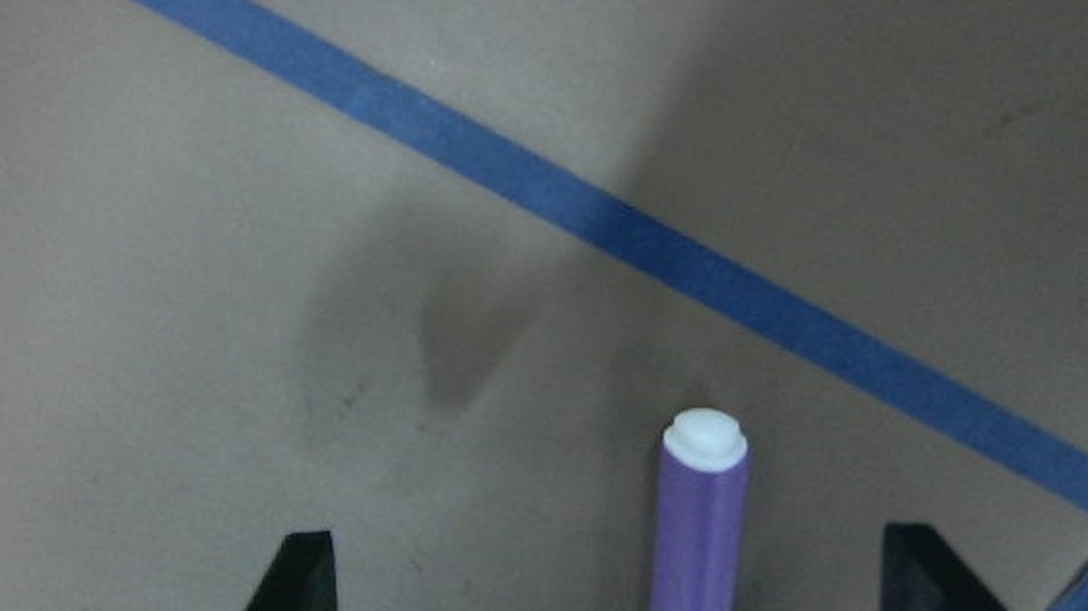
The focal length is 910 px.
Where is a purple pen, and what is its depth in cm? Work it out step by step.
Pixel: (704, 469)
Edge pixels: (656, 546), (737, 554)
Apparent size = sqrt((737 - 656)**2 + (554 - 546)**2) = 81 px
Physical size ~ 1.5 cm
Depth = focal length * physical size / apparent size = 910 * 1.5 / 81 = 16.9 cm
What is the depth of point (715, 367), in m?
0.17
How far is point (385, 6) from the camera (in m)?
0.16
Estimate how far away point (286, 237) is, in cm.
16.9
